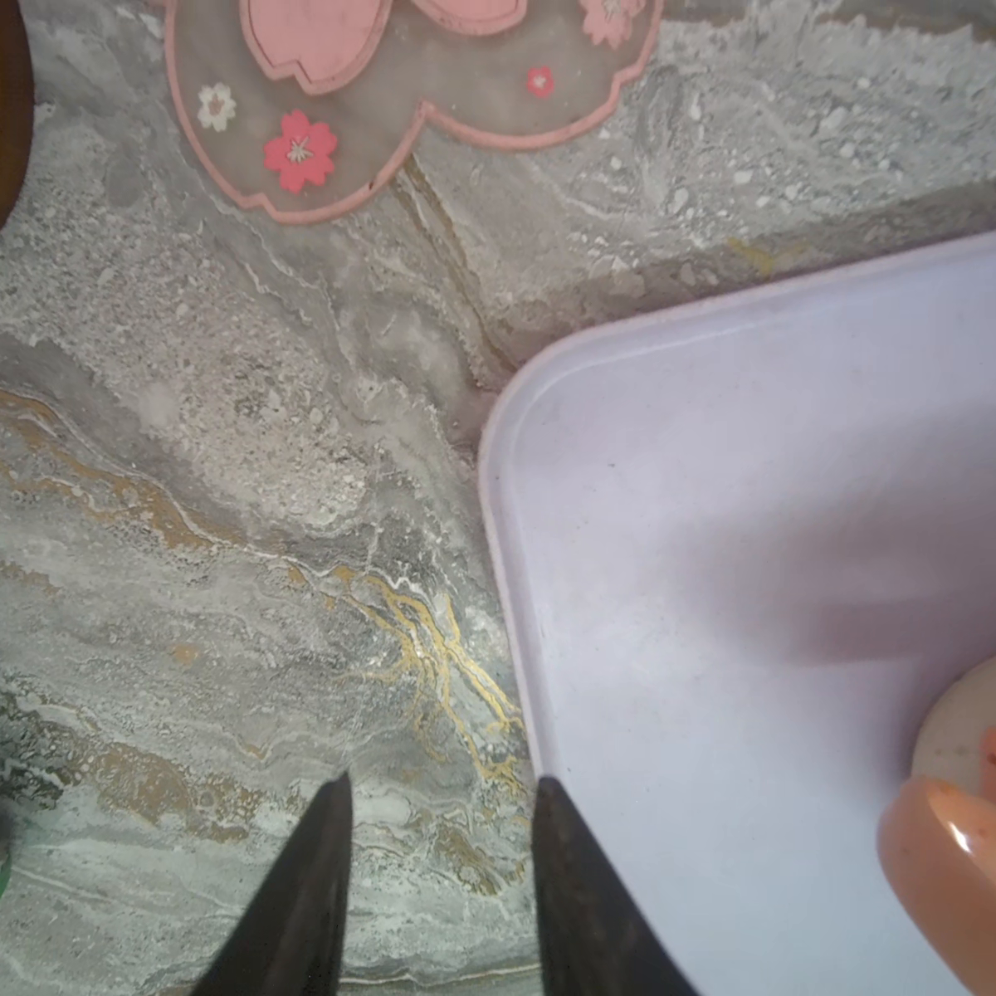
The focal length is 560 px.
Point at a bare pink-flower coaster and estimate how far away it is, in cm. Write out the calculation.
Position in the image: (307, 85)
Endpoints: (178, 111), (611, 111)
Size in pixels = 611 − 178 = 433 px
Real size ≈ 10.8 cm
Depth = focal length × real size ÷ size in pixels = 560 × 10.8 ÷ 433 = 14.0 cm
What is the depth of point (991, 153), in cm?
13.3
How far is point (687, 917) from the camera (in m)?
0.189
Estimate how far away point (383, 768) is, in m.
0.187
